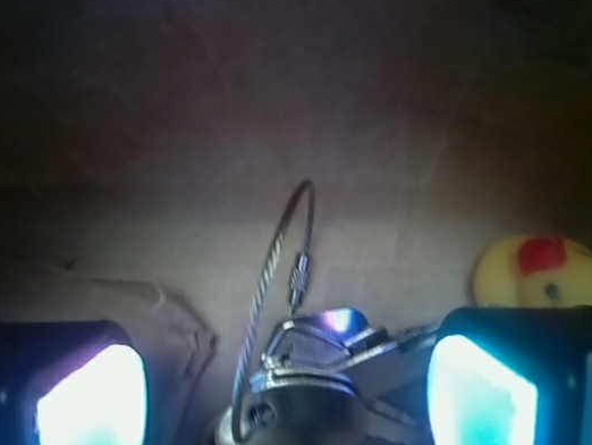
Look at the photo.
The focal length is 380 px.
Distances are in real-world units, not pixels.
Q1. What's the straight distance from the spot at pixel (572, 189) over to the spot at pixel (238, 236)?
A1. 3.5 inches.

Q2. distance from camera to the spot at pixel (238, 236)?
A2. 3.7 inches.

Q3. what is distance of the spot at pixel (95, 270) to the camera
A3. 3.5 inches.

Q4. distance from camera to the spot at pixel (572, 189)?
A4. 3.9 inches.

